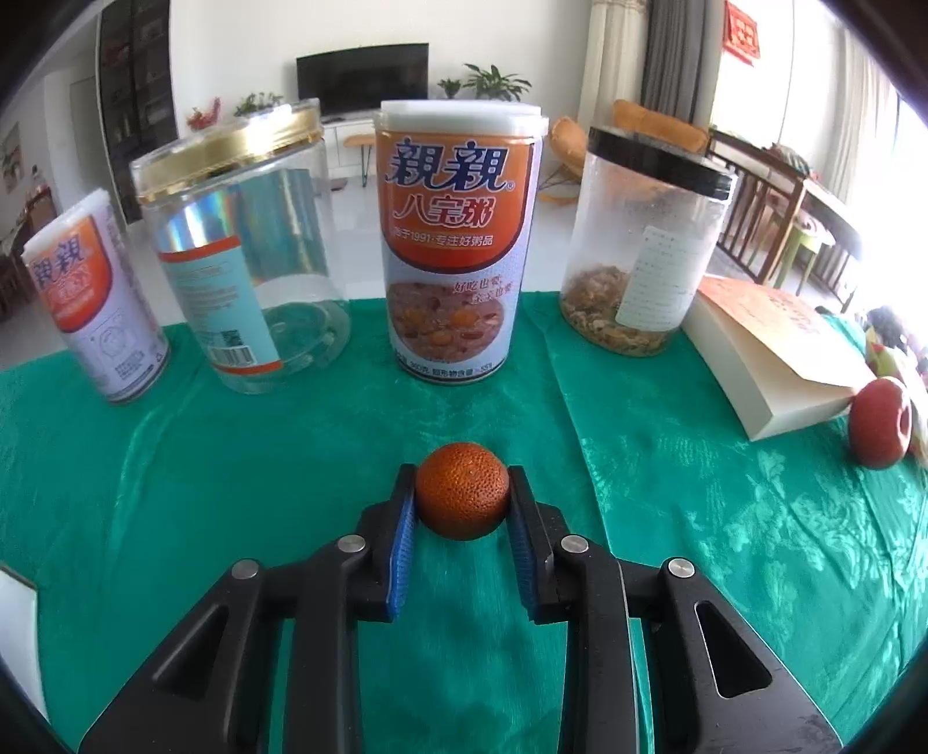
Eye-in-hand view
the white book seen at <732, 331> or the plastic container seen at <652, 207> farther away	white book
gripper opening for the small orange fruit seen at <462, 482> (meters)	0.027
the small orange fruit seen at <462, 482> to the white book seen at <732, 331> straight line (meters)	0.182
